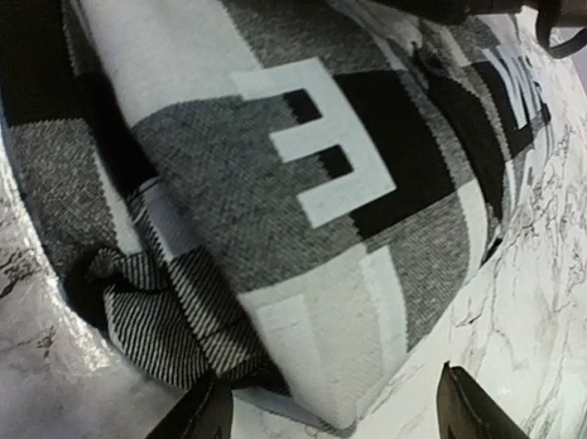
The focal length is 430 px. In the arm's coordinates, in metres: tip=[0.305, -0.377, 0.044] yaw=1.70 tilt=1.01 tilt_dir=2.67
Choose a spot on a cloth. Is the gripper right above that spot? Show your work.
Cloth: pixel (270, 170)
Where the gripper would land: (335, 391)
Offset right in the image ≈ -0.023 m
Offset up in the image ≈ 0.049 m
Image right, in the arm's axes = (cos(yaw), sin(yaw)) = (cos(1.70), sin(1.70)) = (-0.129, 0.992)
Image up, in the arm's axes = (-sin(yaw), cos(yaw)) = (-0.992, -0.129)
Move = offset right × image right + offset up × image up = -0.023 × (-0.129, 0.992) + 0.049 × (-0.992, -0.129) = (-0.046, -0.029) m
Goal = tip + move = (0.305, -0.377) + (-0.046, -0.029) = (0.259, -0.406) m
Distance to move = √((-0.046)² + (-0.029)²) = 0.054 m
Lined up (within 0.02 m)? 0.054 ≥ 0.02, so no
